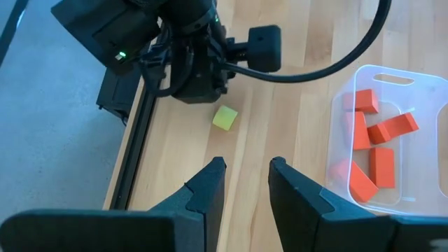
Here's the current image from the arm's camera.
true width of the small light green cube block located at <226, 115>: 1.3 inches
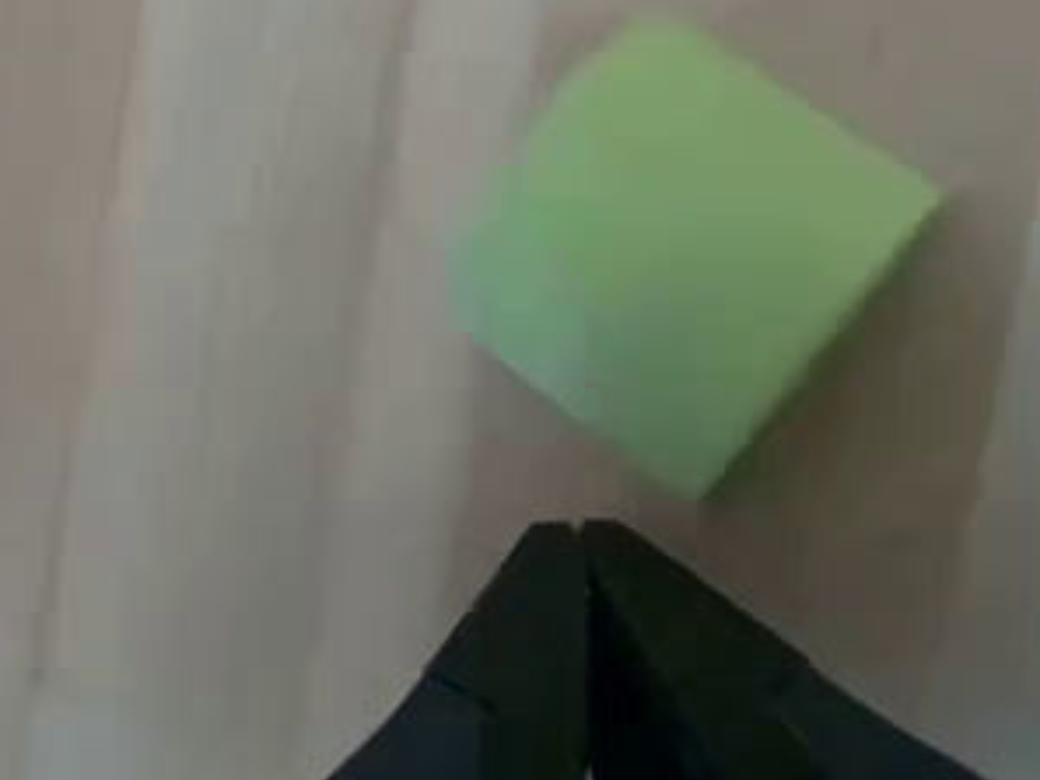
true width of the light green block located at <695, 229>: 1.2 inches
